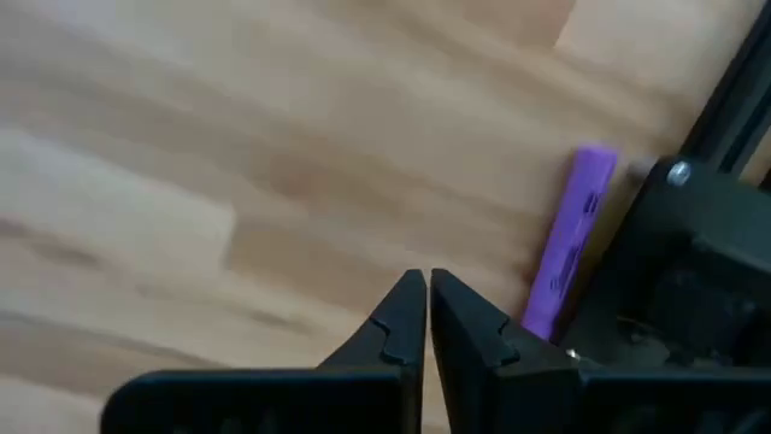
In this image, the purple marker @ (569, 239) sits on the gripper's right.
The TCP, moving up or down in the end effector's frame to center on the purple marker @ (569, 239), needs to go 2.6 cm down.
